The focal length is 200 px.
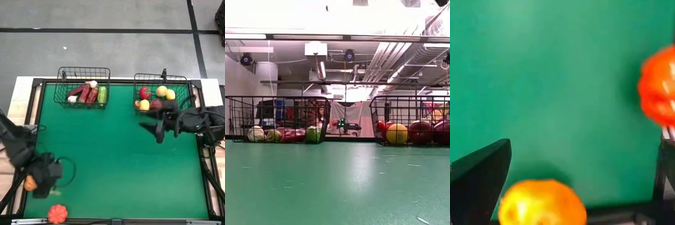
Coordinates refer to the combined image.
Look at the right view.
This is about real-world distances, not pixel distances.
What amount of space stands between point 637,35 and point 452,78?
204mm

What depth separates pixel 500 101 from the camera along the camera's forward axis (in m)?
0.218

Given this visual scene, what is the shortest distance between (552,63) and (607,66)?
0.064m

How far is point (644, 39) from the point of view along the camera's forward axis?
23.4 cm

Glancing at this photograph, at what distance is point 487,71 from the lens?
20.9 cm

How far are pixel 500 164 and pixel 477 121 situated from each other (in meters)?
0.140

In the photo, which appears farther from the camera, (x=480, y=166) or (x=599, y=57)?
(x=599, y=57)

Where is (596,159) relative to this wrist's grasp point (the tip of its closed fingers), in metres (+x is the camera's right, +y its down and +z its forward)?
(0.030, 0.039, 0.148)

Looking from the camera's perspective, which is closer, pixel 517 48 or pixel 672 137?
pixel 517 48

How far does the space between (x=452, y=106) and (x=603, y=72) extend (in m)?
0.167

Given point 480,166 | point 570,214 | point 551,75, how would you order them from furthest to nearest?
point 551,75, point 570,214, point 480,166

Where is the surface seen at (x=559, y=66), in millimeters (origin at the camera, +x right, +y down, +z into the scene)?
(-3, -50, 222)

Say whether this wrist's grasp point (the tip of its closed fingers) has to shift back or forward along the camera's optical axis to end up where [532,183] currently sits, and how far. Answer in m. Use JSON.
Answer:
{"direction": "forward", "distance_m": 0.091}

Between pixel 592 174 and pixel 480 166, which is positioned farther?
pixel 592 174

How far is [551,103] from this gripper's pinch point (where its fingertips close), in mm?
127

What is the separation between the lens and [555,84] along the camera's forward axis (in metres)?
0.225

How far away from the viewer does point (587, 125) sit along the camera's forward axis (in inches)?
9.62

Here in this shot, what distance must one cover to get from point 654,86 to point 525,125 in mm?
141

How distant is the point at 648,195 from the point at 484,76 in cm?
26.9

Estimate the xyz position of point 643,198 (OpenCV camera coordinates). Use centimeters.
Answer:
(11.7, 12.4, 28.6)

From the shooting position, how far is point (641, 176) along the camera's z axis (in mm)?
277

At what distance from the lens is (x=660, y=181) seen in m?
0.284

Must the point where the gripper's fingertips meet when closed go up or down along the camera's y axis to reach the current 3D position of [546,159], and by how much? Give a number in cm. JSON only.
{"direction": "down", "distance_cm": 3.6}

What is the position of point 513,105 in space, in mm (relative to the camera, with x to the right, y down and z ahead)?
(-53, -7, 222)

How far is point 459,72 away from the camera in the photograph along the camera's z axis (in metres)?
0.205

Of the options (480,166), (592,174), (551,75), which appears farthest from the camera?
(592,174)

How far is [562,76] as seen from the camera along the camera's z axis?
0.225m
